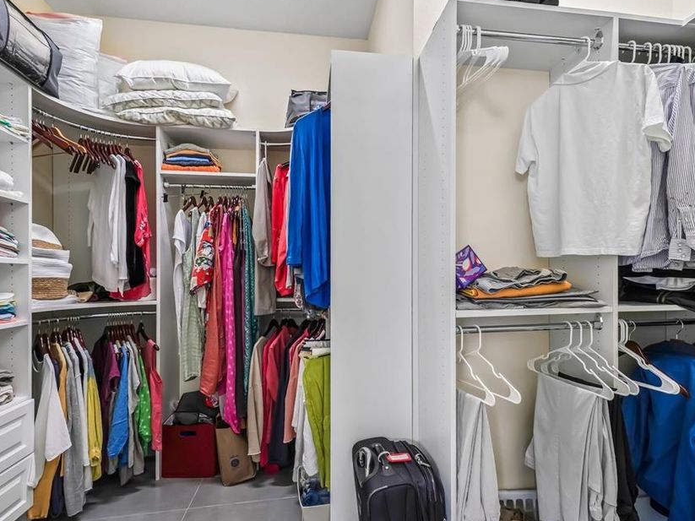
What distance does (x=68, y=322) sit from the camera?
250 cm

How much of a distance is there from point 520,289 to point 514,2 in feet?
3.09

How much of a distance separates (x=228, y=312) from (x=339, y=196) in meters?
1.19

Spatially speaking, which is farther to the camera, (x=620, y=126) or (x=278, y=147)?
(x=278, y=147)

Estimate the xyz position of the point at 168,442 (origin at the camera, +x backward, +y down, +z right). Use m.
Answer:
(-2.44, 1.09, -1.07)

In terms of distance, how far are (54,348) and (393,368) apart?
5.58ft

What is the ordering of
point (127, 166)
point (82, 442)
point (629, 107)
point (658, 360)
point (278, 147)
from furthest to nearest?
point (278, 147), point (127, 166), point (82, 442), point (658, 360), point (629, 107)

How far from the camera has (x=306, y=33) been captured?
3.00 m

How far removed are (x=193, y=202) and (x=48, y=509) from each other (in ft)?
5.78

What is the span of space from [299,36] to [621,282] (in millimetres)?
2634

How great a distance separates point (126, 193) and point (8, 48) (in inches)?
31.4

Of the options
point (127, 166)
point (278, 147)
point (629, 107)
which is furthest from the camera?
point (278, 147)

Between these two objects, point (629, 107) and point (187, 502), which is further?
point (187, 502)

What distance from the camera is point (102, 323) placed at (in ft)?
8.84

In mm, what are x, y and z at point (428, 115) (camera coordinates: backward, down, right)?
(-1517, -536, 303)

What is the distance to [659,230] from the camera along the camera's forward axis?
4.47 ft

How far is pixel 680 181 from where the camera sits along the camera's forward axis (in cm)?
132

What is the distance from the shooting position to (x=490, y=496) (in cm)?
129

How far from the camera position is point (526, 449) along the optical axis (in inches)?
63.4

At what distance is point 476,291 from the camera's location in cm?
134

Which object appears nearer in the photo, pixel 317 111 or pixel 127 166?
pixel 317 111

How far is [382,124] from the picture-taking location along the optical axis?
1613 millimetres

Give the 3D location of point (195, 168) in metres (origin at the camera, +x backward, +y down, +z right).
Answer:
(-2.55, -0.56, -0.92)
